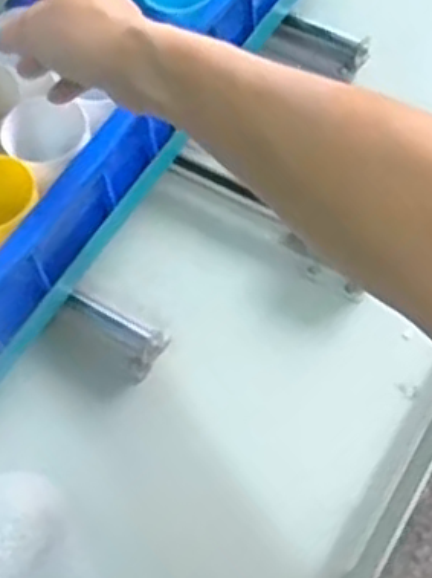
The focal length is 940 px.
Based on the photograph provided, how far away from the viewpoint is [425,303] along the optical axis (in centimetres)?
34.3

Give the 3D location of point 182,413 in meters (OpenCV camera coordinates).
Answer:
(-0.026, 0.095, 0.726)

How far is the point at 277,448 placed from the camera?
0.726 metres

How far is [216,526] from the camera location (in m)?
0.693

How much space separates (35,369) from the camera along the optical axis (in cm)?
71.3

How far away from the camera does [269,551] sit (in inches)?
27.08

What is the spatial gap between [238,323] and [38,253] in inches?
7.17

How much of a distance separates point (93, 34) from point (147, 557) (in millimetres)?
391

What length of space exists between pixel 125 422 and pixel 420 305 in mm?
408

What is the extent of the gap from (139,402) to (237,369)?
8.4cm

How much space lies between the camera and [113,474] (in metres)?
0.698

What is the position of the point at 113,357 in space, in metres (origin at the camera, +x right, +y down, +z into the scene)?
(-0.079, 0.052, 0.732)

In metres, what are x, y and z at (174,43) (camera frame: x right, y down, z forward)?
(-0.019, -0.110, 0.418)

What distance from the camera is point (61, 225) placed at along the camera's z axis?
2.256ft

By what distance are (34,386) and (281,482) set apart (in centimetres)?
19.9

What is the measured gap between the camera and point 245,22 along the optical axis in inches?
31.82

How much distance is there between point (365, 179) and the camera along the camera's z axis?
1.137ft

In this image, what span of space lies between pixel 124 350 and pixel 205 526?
0.145 m
